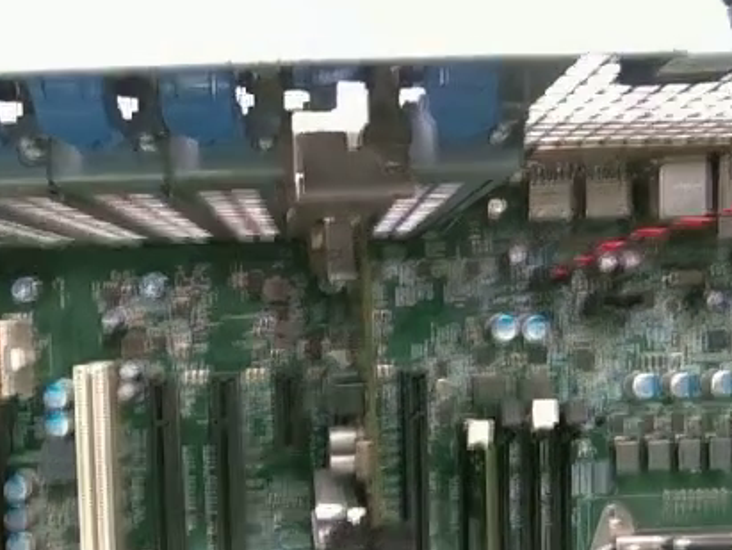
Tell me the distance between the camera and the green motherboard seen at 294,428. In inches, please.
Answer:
8.9 inches
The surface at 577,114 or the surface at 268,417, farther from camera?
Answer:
The surface at 268,417
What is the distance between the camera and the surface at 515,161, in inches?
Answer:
5.0 inches
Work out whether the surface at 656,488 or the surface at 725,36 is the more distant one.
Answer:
The surface at 656,488
